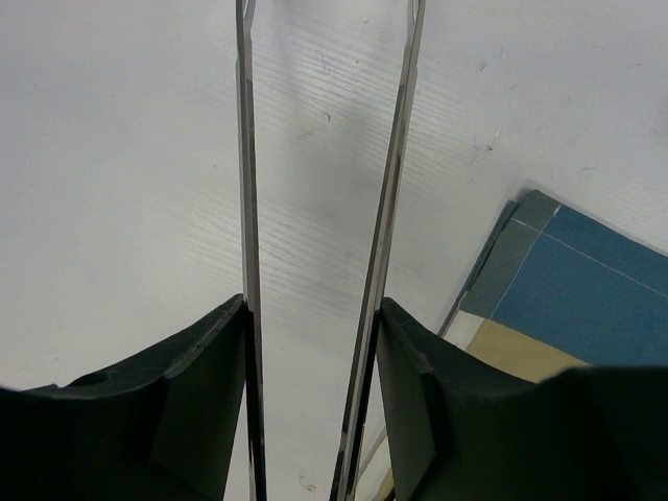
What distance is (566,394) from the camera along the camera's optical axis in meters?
0.03

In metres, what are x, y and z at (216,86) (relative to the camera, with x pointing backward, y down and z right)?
(-0.230, -0.097, -0.064)

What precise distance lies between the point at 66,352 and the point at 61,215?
99mm

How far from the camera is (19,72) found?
0.23 metres

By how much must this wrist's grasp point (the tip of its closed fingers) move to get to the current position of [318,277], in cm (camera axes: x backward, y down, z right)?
(-11.2, -0.4, -0.2)

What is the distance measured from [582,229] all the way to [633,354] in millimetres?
96

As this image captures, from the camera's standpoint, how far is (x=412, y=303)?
26.4 centimetres

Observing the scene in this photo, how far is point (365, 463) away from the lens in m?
0.30

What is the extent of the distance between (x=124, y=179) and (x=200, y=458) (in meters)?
0.21

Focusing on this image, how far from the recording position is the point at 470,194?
24.3 centimetres

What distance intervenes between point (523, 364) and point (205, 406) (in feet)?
0.79

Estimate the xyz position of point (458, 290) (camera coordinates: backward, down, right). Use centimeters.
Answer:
(-26.0, 2.1, 8.2)

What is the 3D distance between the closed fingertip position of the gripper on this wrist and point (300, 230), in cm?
10.9

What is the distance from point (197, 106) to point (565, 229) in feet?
0.75

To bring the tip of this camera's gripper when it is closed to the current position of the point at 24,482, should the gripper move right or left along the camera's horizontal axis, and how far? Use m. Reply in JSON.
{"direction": "left", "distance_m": 0.028}

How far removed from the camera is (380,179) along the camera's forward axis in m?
0.24

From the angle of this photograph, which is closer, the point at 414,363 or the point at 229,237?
the point at 414,363

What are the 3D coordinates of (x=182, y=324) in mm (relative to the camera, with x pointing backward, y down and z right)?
(-274, 45, -100)

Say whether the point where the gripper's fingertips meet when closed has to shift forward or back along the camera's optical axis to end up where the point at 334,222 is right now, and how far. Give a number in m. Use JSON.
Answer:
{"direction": "forward", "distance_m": 0.101}

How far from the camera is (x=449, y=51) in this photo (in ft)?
0.72

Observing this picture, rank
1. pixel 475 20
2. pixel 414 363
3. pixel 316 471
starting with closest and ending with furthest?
pixel 414 363, pixel 475 20, pixel 316 471

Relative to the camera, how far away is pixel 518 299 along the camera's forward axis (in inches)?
10.13

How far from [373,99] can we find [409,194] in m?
0.06

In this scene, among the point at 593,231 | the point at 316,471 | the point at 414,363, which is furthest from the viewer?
the point at 316,471

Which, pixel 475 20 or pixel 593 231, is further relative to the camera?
pixel 593 231

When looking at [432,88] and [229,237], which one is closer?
[432,88]

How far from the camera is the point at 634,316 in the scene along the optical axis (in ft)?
0.85
